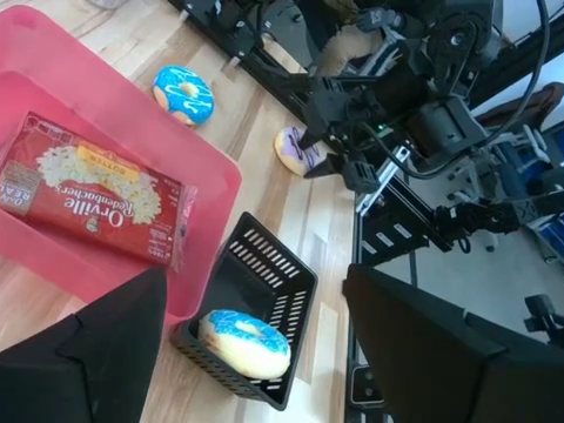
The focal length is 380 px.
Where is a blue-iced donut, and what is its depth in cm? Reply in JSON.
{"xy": [183, 95], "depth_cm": 46.7}
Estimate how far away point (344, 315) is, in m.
0.508
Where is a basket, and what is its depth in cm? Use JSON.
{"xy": [262, 282], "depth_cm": 43.6}
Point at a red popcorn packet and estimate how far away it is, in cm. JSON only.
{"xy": [55, 180], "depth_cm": 32.1}
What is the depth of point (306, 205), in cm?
57.4
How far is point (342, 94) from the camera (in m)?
0.502
